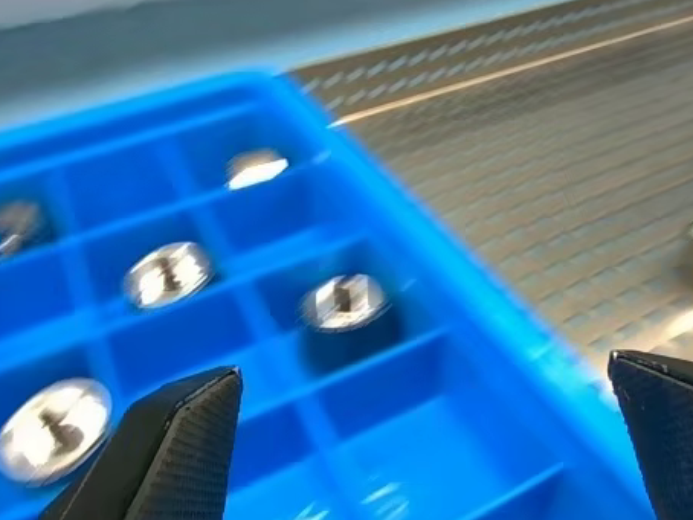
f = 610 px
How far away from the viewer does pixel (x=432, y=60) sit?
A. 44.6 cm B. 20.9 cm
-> A
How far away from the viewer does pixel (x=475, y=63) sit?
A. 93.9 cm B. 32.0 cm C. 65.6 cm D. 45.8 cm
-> D
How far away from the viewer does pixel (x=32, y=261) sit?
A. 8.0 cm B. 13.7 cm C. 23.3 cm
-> C
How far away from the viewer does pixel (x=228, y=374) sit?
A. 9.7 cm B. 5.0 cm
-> A
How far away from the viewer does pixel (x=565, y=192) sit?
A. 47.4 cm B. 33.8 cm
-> B
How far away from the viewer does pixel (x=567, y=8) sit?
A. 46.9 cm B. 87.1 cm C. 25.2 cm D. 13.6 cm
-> A
